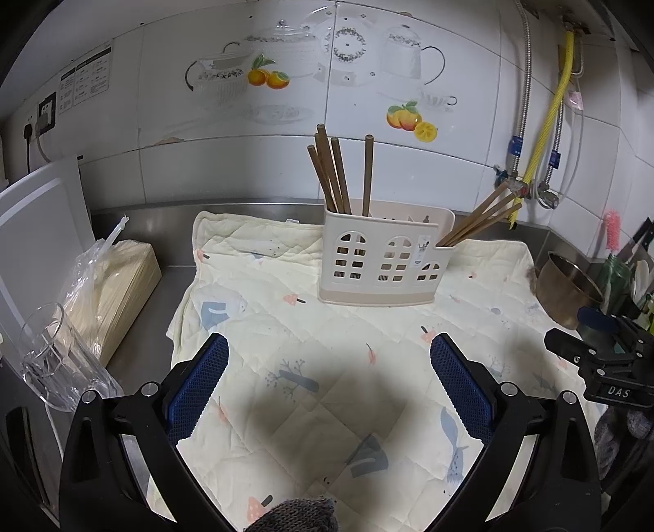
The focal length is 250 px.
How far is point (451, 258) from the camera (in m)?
0.470
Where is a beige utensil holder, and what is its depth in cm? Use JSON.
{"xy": [380, 259], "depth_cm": 32.9}
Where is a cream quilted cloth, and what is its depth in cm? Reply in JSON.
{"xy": [330, 400], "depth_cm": 24.0}
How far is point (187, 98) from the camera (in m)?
0.289
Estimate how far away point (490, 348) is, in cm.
30.5
